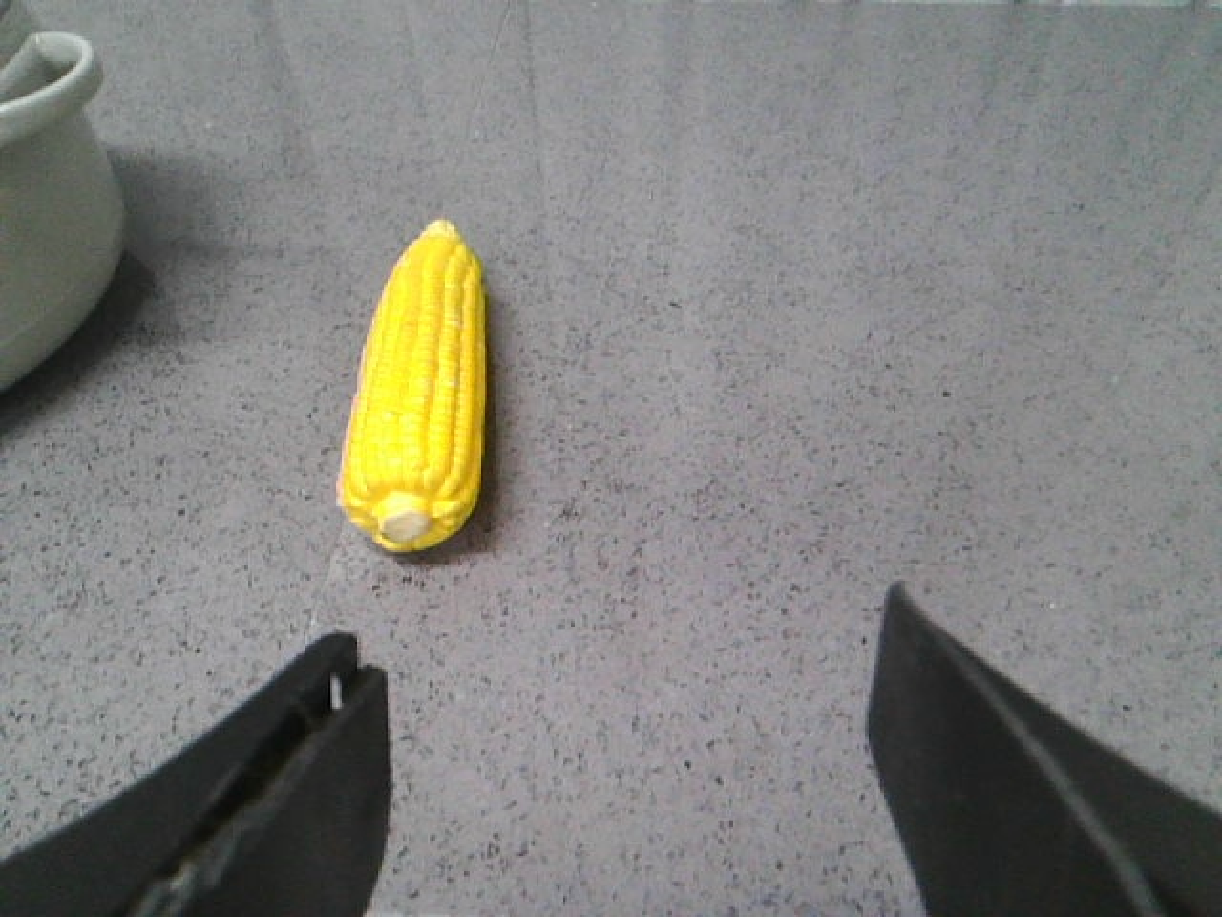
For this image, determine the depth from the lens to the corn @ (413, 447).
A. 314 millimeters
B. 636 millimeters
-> A
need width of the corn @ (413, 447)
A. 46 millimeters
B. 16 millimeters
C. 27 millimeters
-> A
